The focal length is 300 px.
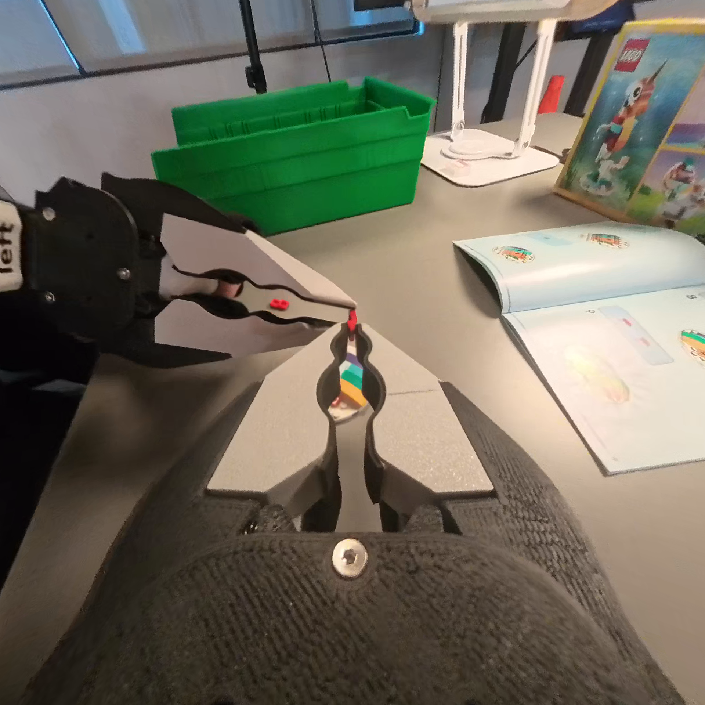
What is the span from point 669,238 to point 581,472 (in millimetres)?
231

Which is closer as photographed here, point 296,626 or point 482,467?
point 296,626

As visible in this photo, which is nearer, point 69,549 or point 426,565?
point 426,565

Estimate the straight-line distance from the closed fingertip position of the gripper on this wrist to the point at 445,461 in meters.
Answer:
0.094

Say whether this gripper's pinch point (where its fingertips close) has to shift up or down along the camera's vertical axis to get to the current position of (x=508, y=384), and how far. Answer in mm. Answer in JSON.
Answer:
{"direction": "down", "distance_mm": 35}

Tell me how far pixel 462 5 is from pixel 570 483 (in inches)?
21.26

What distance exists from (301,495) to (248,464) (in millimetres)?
15

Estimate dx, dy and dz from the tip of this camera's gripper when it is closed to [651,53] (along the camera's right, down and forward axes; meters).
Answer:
(0.255, -0.242, 0.099)

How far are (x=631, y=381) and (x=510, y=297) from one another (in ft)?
0.305

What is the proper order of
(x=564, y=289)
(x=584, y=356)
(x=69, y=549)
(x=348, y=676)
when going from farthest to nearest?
(x=564, y=289) → (x=584, y=356) → (x=69, y=549) → (x=348, y=676)

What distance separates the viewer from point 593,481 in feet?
0.511

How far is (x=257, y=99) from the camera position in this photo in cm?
41.6

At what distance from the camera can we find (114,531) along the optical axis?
0.159 m

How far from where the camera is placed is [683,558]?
13.2 centimetres

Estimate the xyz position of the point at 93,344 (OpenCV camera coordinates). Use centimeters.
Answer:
(-25.3, -0.7, 28.9)

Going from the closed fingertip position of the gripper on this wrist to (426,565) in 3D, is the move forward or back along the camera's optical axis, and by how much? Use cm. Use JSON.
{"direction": "back", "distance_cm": 10.4}

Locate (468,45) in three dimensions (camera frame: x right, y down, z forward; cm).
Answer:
(74.5, -197.4, 190.3)

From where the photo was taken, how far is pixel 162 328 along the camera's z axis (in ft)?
0.502

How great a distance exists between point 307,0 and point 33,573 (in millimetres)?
2903

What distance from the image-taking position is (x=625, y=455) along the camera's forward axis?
0.162 metres

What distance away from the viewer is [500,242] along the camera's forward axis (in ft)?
0.966

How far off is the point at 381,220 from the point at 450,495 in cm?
35.3

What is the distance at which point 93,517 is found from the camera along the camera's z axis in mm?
165

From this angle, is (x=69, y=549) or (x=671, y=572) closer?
(x=671, y=572)

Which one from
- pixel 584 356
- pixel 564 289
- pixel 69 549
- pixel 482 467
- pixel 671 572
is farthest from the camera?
pixel 564 289

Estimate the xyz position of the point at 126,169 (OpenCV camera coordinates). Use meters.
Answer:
(-1.681, -1.364, 2.204)

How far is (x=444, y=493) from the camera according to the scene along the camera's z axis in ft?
0.210
